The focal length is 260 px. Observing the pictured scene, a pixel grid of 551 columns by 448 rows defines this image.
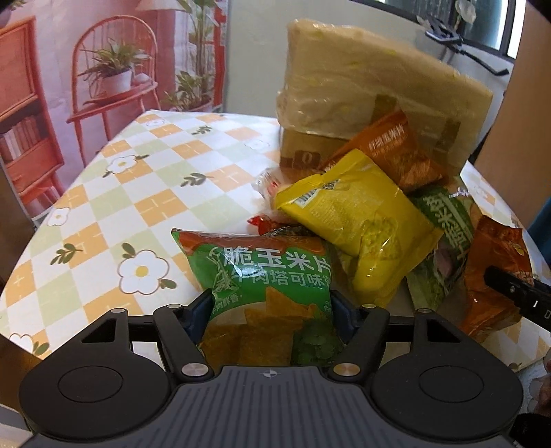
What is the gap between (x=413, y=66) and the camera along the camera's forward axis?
0.731 feet

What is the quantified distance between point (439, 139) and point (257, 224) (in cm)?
27.9

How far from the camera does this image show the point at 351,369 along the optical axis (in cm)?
6.0

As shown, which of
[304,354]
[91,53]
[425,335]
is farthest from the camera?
[91,53]

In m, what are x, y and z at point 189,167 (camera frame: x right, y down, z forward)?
(-0.121, -0.096, 0.349)

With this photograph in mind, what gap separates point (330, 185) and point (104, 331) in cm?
18.9

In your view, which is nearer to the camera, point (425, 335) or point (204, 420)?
point (204, 420)

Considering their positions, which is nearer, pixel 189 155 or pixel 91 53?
pixel 189 155

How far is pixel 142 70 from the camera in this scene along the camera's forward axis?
80.7 cm

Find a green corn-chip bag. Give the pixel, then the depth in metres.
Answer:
(261, 276), 0.129 metres

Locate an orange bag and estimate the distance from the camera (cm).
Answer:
(392, 151), 23.9 cm

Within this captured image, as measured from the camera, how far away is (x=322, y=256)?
150 mm

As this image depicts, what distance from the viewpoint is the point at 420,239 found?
0.198m

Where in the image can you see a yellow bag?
[364,221]

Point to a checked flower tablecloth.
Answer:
(137, 193)

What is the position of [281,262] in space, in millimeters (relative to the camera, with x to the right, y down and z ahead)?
(4, 15, 138)

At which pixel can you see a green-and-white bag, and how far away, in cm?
(447, 224), 23.0 cm

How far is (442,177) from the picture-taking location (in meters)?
0.251

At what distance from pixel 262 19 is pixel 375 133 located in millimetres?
1547

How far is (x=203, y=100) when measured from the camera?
1230mm

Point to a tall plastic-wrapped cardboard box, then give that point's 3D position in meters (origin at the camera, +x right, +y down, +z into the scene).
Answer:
(372,102), at (0.119, -0.160, 0.267)

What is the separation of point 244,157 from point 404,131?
0.778 ft

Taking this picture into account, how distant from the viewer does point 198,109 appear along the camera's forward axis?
1231 millimetres
